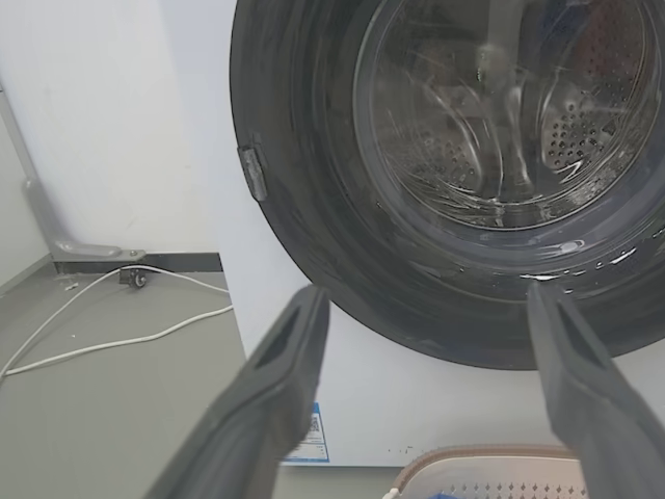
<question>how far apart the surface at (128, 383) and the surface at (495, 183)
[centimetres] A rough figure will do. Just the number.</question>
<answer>77</answer>
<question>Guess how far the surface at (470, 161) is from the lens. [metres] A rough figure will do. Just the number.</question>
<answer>0.49</answer>
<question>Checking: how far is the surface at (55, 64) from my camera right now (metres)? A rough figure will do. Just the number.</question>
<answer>1.14</answer>
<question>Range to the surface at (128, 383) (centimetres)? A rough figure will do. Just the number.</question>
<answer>97</answer>
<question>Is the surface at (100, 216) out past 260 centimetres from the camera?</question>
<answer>no</answer>
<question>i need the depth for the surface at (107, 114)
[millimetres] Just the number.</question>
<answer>1168</answer>
